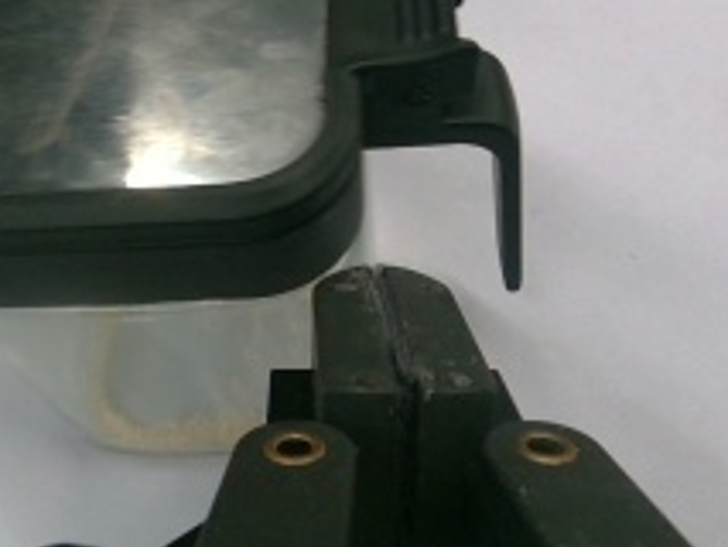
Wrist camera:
Q: Tell me the distance from the viewpoint to the point at 664,377. Report lengths in inches. Round it. Tell me briefly.
A: Roughly 7 in from the viewpoint.
Q: What's the depth to the point at 387,442? Report lengths in inches. Round it. Tell me briefly.
A: About 3 in from the camera.
Q: What's the camera depth reading for the point at 722,131? Report lengths in inches. Round it. Tell me briefly.
A: The camera is 8 in from the point at 722,131.
Q: If you stretched a string from the point at 370,11 straight to the point at 664,377, how long would it be? Report lengths in inches. Round it. Tell me briefly.
A: approx 4 in
